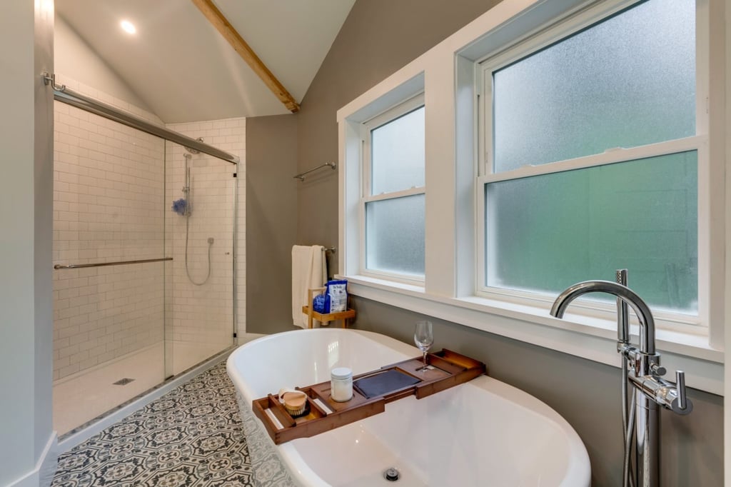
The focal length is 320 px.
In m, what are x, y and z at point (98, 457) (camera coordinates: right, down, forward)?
(-1.49, 1.20, 1.80)

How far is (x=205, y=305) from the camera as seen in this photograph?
11.2ft

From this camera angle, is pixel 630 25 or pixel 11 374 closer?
pixel 630 25

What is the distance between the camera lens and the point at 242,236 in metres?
3.58

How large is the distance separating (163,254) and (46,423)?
71.7 inches

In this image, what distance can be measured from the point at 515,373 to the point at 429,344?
0.35 m

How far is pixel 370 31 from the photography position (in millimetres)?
2184

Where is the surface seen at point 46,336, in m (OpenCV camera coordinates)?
(-1.64, 0.48, 1.65)

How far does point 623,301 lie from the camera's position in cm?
85

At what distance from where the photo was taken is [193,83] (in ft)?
10.6

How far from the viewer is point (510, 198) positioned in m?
1.45

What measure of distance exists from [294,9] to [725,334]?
296cm

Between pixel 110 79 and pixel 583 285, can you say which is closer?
pixel 583 285

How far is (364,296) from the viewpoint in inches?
88.4

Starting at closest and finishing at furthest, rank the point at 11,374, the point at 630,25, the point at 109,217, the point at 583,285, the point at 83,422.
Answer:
1. the point at 583,285
2. the point at 630,25
3. the point at 11,374
4. the point at 83,422
5. the point at 109,217

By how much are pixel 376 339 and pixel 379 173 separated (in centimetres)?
119

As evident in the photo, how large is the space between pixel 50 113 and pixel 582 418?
278 cm

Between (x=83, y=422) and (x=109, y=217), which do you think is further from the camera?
(x=109, y=217)

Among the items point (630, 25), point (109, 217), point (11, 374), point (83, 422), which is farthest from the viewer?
point (109, 217)

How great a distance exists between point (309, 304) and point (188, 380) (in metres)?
1.35

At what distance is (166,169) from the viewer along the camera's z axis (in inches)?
120

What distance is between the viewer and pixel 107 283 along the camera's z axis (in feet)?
9.59

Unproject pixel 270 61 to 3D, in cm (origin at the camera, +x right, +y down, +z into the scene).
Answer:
(-86, -166, 292)
